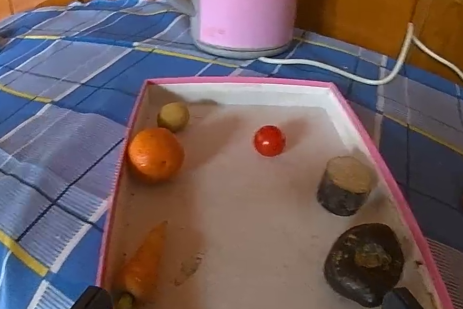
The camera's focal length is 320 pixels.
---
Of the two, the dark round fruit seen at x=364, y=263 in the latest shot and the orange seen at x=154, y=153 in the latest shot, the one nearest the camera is the dark round fruit.
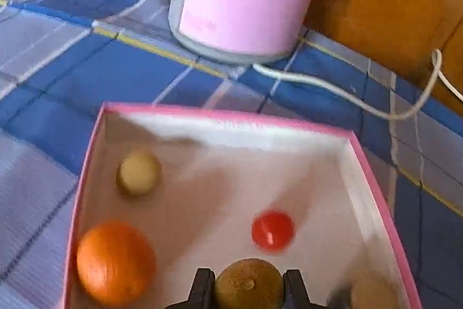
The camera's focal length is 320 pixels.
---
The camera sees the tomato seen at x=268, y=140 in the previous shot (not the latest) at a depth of 249 mm.
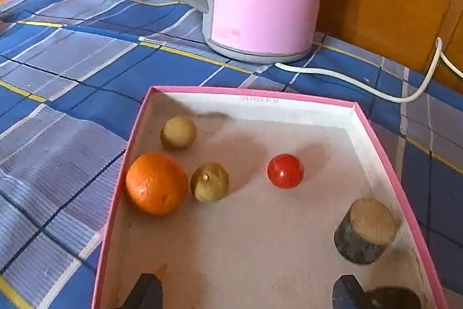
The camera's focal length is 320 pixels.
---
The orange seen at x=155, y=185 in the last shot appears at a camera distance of 182 mm.
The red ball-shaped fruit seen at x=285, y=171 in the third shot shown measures 26 mm across.
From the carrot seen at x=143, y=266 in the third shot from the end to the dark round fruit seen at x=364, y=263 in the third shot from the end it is 122 mm.
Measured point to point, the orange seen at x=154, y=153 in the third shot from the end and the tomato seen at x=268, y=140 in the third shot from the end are 89 mm apart.
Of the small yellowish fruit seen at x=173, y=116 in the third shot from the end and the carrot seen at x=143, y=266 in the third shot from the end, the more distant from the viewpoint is the small yellowish fruit.
